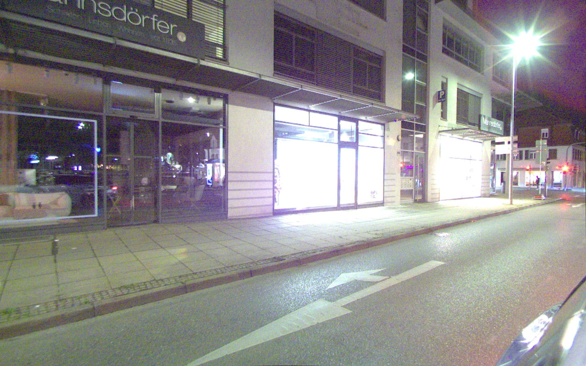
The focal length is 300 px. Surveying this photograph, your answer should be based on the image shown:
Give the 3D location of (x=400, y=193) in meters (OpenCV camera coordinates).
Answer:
(6.35, 0.78, 17.26)

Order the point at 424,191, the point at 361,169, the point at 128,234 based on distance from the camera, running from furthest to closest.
1. the point at 424,191
2. the point at 361,169
3. the point at 128,234

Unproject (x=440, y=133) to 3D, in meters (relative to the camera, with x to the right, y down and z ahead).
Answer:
(8.20, -2.42, 16.42)

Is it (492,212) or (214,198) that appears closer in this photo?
(214,198)

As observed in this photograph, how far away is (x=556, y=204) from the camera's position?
663 inches

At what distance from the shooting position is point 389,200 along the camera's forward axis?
13.7 metres

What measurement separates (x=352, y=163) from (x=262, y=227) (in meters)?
6.81

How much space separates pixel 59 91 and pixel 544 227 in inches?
570

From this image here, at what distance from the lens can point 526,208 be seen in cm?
1476

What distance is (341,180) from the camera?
39.6 feet

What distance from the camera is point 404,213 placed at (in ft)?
35.5

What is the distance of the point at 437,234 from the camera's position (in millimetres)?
7853

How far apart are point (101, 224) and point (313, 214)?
19.6 ft

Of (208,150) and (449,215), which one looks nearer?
(449,215)

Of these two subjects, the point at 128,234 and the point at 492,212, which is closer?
the point at 128,234

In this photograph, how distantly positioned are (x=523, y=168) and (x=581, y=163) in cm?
681

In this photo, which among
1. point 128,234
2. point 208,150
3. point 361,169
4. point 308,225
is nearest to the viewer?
point 128,234

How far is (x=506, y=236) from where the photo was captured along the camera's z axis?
7.65 metres

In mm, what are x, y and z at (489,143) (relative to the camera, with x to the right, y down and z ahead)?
(13853, -2397, 20918)

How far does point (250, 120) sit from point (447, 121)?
12895 mm

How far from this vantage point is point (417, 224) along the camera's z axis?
28.5ft

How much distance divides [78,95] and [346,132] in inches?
466

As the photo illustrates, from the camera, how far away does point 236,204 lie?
29.1 feet
